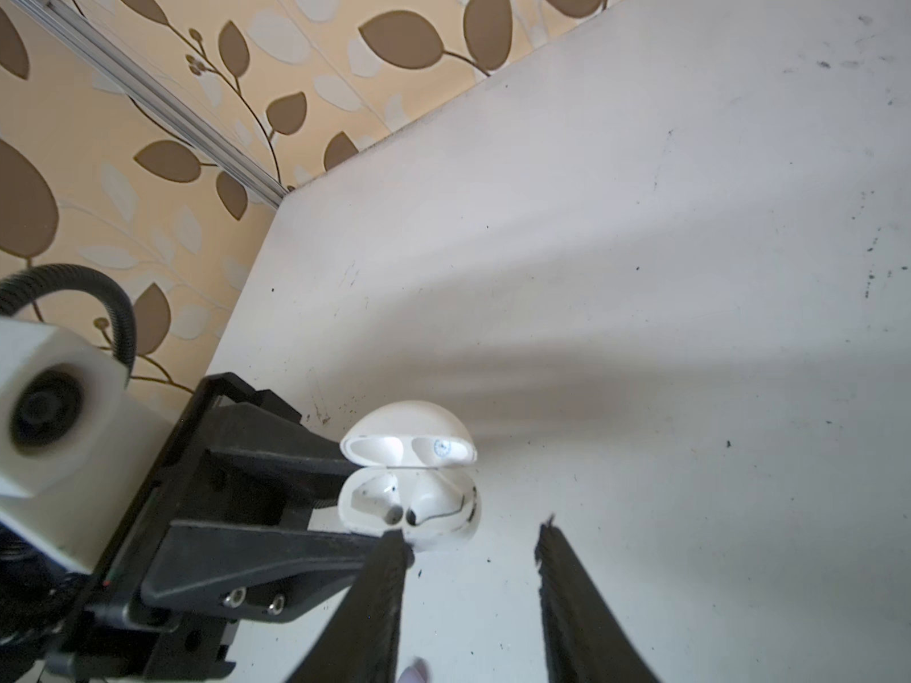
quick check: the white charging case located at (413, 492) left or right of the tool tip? left
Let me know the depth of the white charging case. 12.7 cm
